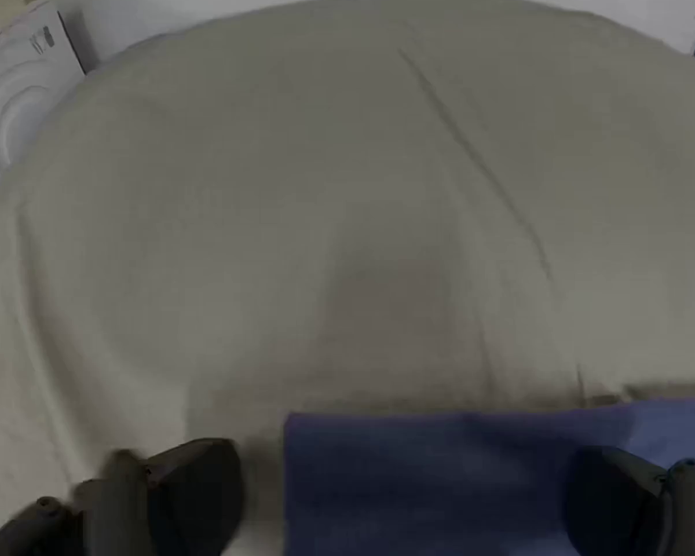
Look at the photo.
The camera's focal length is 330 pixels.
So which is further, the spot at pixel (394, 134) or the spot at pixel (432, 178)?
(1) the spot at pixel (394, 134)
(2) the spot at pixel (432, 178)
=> 1
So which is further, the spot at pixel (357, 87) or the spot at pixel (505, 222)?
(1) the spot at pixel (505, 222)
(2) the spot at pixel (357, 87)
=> 2
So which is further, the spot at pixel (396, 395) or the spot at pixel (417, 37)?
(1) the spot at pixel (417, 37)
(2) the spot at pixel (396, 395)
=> 1
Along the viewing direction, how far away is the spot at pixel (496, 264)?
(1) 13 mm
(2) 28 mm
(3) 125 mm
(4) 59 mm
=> 3
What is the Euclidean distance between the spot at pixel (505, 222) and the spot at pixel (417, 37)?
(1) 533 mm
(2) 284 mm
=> 2
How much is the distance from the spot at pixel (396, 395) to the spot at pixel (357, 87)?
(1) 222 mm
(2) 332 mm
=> 1
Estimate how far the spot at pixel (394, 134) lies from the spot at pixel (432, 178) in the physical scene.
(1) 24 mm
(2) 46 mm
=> 2
